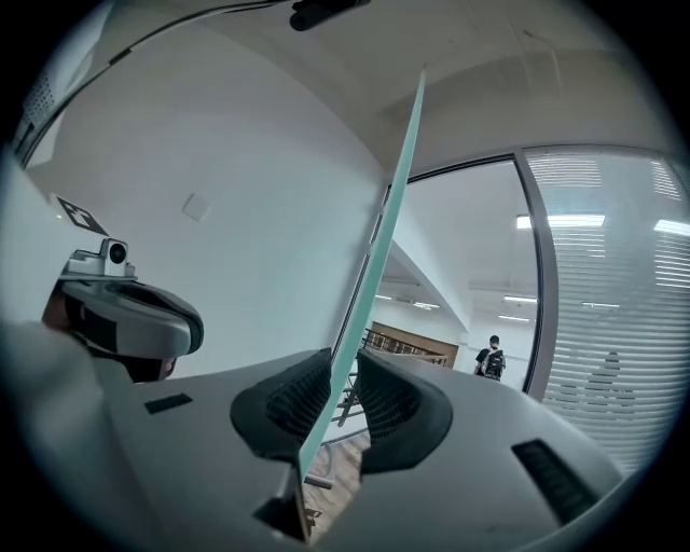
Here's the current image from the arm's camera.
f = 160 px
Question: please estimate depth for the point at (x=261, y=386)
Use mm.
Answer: 56 millimeters, roughly.

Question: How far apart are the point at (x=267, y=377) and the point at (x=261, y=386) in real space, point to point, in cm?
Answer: That's roughly 0.8 centimeters.

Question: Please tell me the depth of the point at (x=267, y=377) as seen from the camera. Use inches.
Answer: Roughly 2.5 inches from the viewpoint.

